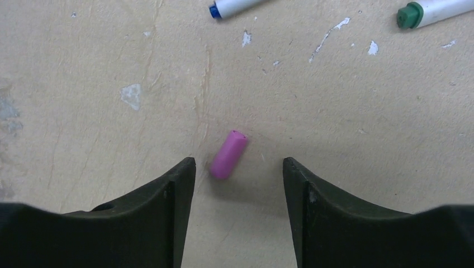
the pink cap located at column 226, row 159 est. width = 1.4 cm
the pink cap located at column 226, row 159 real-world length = 3.3 cm
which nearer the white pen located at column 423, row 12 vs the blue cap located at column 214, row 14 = the white pen
